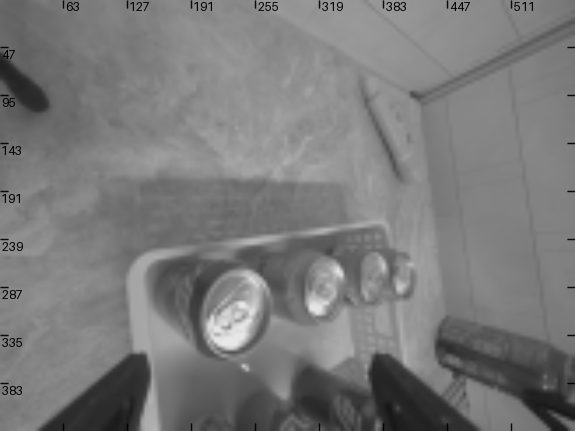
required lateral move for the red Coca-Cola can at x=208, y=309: left
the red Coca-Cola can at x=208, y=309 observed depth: 5.9 in
